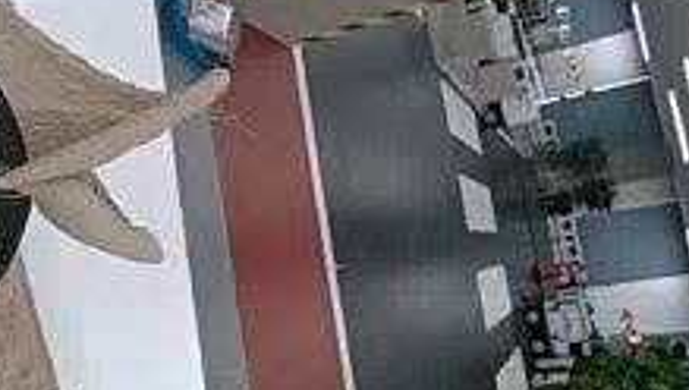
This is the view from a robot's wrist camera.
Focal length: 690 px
From where the picture was taken, the point at (278,48) is about 3.03 metres away.
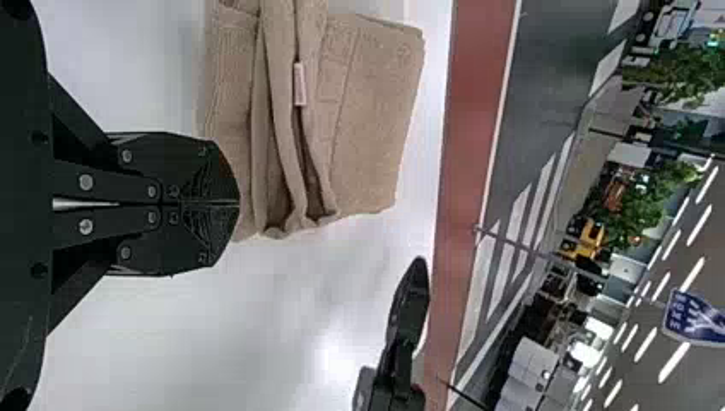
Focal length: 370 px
From where the picture was taken, the point at (495,23) is about 2.45 metres away.
